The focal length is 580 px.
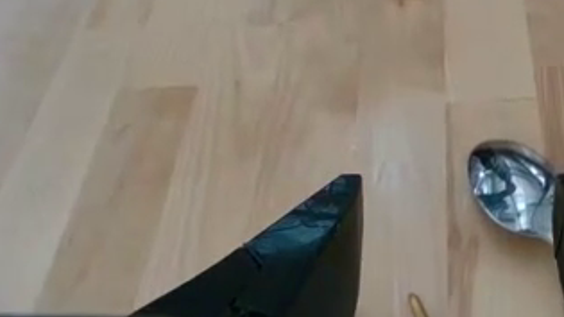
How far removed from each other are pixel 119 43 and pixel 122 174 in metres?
0.100

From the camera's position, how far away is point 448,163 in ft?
0.895

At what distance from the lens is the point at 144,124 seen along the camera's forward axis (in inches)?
13.39

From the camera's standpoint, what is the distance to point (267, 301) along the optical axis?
0.214ft

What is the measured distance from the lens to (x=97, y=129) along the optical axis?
348 millimetres

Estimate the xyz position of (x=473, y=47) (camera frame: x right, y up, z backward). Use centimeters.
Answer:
(10.6, 6.1, -30.6)

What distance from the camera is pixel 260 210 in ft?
0.950

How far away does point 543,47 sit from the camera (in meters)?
0.293

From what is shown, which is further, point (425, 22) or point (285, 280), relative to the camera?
point (425, 22)

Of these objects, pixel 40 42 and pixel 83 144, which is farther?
pixel 40 42

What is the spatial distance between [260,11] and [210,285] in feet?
1.030

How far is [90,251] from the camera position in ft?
1.000

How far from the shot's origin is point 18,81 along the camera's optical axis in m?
0.387

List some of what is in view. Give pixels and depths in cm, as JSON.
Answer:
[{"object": "silver spoon bowl", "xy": [512, 183], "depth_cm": 25.1}]

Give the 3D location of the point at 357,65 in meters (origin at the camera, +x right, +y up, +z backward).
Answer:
(0.042, 0.052, -0.322)

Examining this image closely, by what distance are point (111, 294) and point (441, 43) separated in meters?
0.207

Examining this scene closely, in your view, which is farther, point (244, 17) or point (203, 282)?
point (244, 17)

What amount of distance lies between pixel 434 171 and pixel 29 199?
209mm
